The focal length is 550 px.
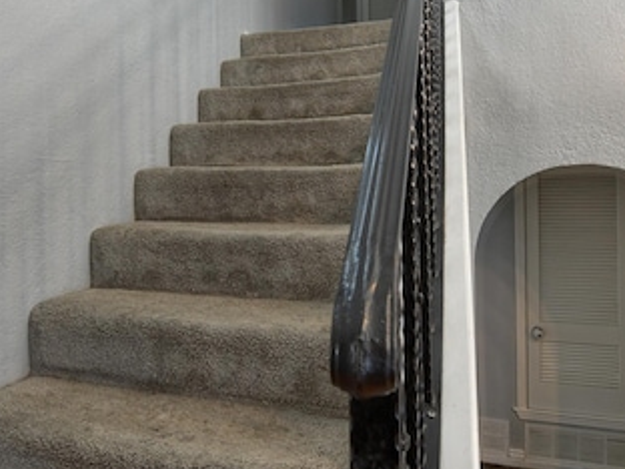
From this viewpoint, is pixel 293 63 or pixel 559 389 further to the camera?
pixel 559 389

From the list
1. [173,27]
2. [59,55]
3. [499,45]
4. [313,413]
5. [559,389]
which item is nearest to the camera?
[313,413]

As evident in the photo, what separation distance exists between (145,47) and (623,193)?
11.5 feet

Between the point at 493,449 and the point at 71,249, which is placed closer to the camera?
the point at 71,249

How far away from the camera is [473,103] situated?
2.49 meters

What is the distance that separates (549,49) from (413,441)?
2.15 metres

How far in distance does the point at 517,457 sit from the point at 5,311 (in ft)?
13.6

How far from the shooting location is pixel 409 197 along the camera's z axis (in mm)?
702

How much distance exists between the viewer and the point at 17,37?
1235mm

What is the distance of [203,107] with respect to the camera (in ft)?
7.34

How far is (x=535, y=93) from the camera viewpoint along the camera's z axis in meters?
2.42

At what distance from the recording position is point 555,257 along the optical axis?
165 inches

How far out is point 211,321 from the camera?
122cm

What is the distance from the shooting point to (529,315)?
14.1 ft

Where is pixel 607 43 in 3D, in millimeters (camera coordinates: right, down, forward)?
(1241, -822, 2363)

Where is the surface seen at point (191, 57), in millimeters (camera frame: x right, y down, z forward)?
(-513, -745, 2193)

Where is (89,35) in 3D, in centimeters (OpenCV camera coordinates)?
(-66, -59, 151)

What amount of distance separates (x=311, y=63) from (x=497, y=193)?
3.27 feet

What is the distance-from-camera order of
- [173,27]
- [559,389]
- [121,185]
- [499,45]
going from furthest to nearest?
[559,389] > [499,45] > [173,27] > [121,185]

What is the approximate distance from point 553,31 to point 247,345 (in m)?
2.03

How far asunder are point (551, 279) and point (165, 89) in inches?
131

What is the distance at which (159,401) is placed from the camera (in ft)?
3.90
